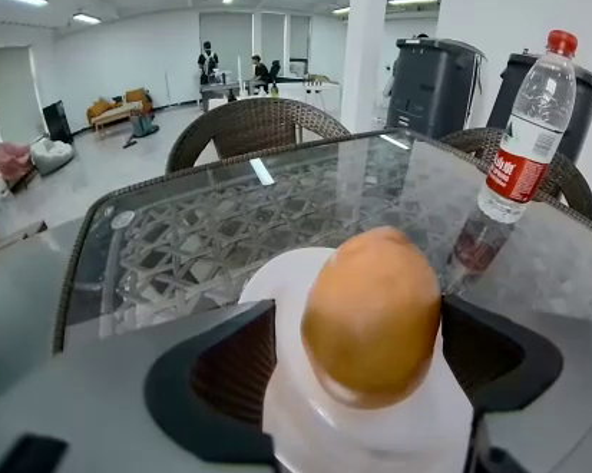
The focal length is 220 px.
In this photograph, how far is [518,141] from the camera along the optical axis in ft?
0.41

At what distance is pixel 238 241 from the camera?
0.759 feet

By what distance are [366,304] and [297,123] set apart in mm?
738

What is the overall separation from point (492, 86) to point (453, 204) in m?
1.97

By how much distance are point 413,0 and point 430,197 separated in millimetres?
4764

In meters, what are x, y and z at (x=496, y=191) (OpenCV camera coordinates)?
(0.218, -0.043, 0.168)

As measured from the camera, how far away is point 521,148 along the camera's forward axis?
0.12 meters

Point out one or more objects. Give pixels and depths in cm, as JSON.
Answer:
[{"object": "food", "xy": [373, 316], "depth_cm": 6.8}]

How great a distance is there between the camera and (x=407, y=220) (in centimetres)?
22.3

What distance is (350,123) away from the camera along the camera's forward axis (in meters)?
1.68

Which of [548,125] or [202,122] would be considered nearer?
[548,125]

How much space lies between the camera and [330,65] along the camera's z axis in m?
4.70

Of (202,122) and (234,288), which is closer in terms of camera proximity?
(234,288)

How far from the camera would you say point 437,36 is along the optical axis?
1.22 meters

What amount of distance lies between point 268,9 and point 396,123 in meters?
5.59

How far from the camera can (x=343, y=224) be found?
0.763ft

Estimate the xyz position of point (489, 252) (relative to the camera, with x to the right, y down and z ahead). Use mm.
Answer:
(197, 26, 169)

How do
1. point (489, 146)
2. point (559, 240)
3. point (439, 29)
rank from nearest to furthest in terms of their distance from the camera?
point (559, 240), point (489, 146), point (439, 29)
